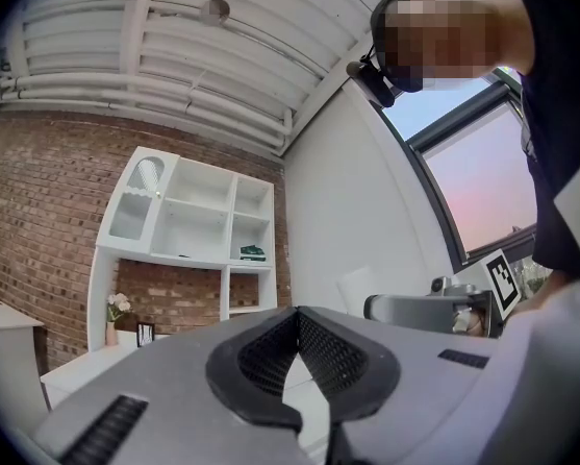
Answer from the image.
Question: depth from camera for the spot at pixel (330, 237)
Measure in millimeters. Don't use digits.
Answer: One thousand sixty-six millimetres.

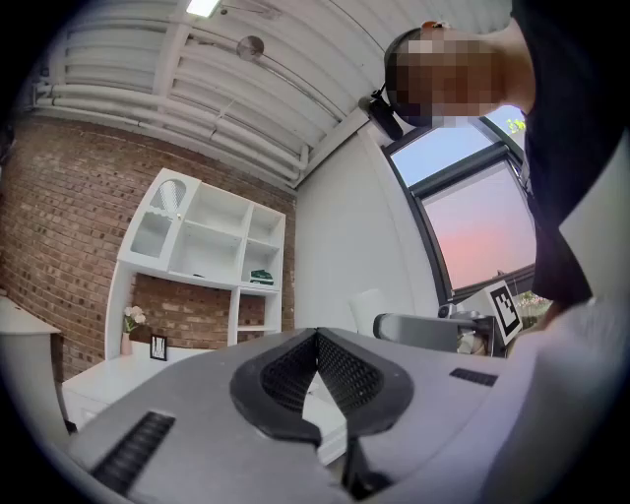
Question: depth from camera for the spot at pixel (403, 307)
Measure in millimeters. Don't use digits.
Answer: Six hundred eighty-eight millimetres.

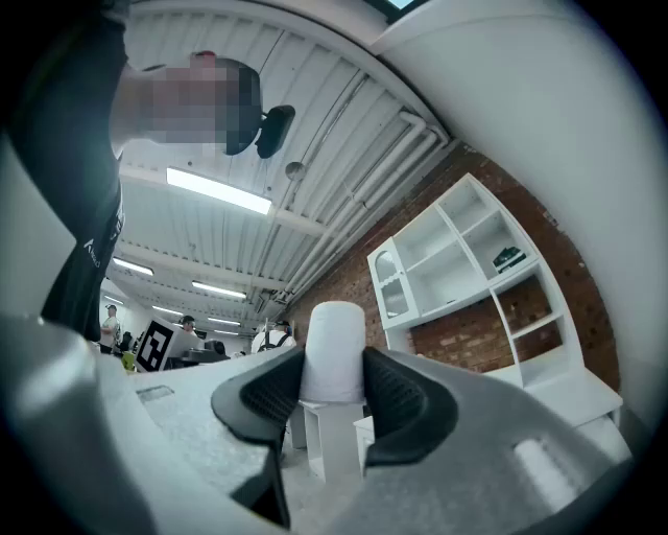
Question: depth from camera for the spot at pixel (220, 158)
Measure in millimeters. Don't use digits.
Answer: One thousand three hundred forty-eight millimetres.

